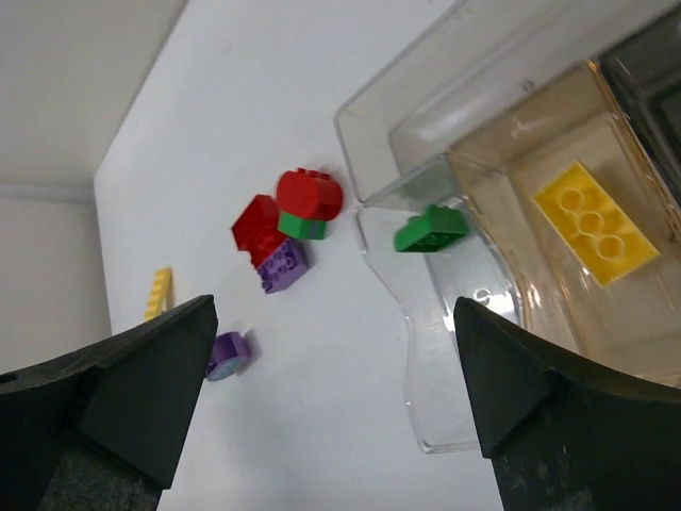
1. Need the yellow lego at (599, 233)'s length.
6.1 cm.
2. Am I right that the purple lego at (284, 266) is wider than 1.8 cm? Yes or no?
Yes.
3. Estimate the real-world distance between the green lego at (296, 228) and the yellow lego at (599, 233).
24.3 cm.
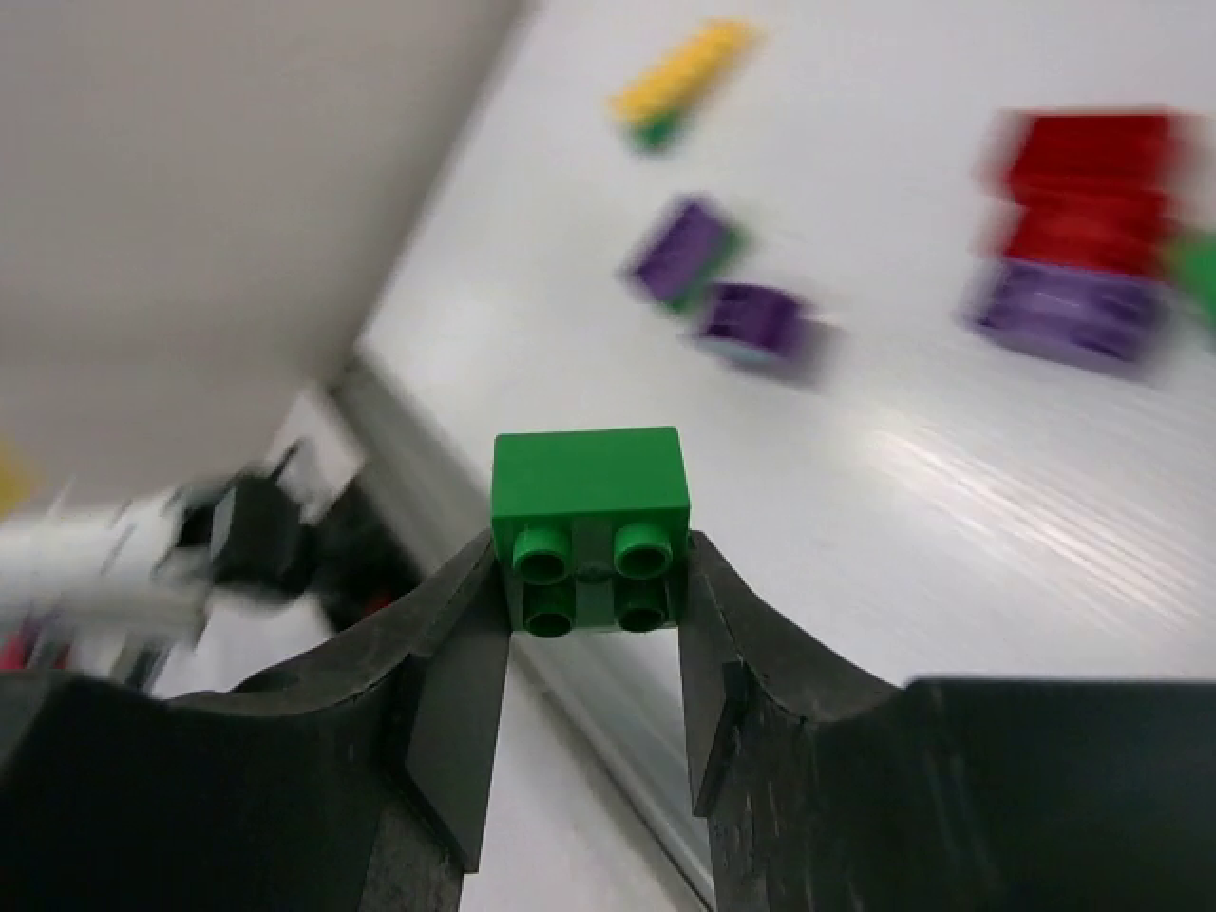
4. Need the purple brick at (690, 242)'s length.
5.7 cm.
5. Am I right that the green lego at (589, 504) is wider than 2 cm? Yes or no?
Yes.
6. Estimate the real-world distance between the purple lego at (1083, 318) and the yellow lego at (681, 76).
31.0 cm.
